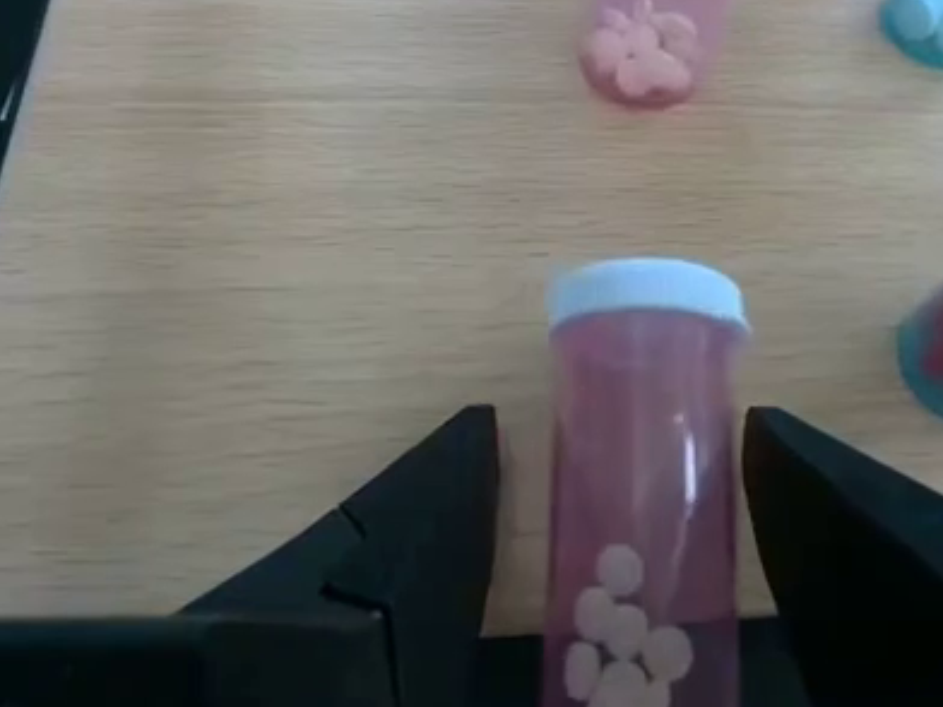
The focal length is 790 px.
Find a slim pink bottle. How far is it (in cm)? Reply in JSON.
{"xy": [638, 503], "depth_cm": 9.2}
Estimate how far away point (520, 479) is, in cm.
10.7
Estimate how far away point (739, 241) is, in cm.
12.7
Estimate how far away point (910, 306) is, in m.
0.124
